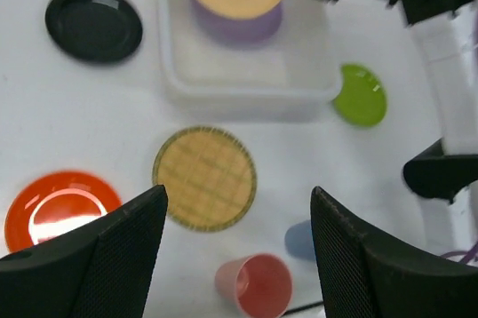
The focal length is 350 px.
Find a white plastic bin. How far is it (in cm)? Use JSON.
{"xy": [281, 79], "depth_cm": 70.9}
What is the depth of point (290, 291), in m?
0.47
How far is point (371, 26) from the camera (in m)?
0.87
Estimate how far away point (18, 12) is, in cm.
54.7
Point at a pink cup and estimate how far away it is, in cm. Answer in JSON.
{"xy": [255, 282], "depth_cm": 53.6}
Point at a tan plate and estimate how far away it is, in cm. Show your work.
Location: (203, 166)
Endpoints: (183, 130), (229, 225)
Size in pixels = √((229 - 183)² + (225 - 130)²) = 106 px
True size ≈ 17.6 cm
Depth = focal length · true size / size in pixels = 350 · 17.6 / 106 = 58.1 cm
